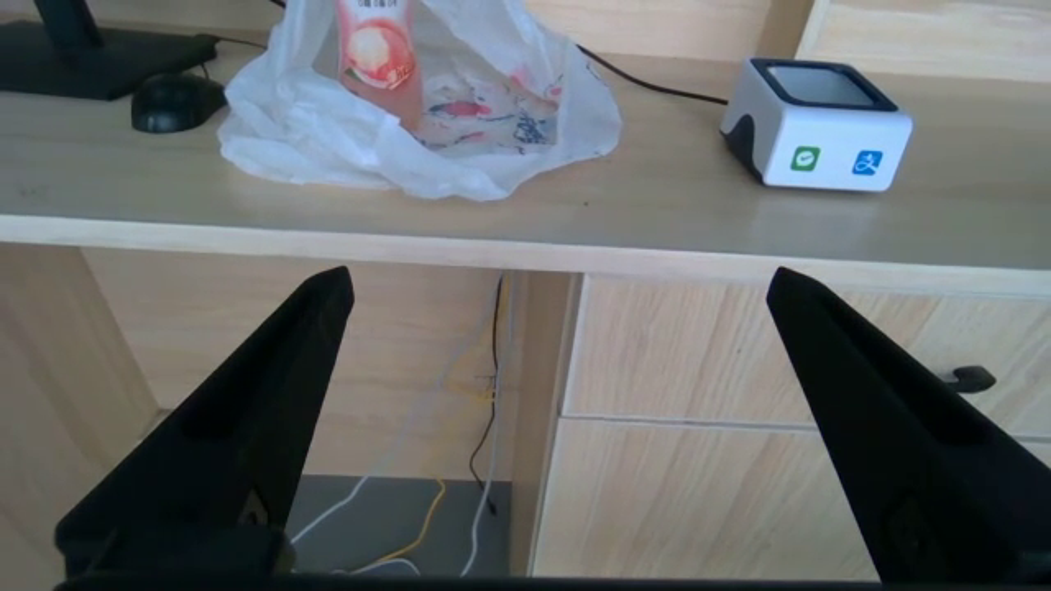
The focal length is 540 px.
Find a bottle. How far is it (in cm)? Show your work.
Position in the image: (378, 54)
Endpoints: (340, 67), (417, 63)
Size in pixels = sqrt((417 - 340)^2 + (67 - 63)^2) = 77 px
Actual size: about 5.8 cm
Distance from the camera = focal length * actual size / size in pixels = 540 * 5.8 / 77 = 40.7 cm
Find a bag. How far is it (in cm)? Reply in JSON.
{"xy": [519, 105], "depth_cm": 49.3}
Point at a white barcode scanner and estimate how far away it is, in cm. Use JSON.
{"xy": [815, 130], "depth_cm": 38.0}
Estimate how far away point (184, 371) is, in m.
1.070
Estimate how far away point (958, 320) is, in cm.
36.1
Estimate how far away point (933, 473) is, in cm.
7.8
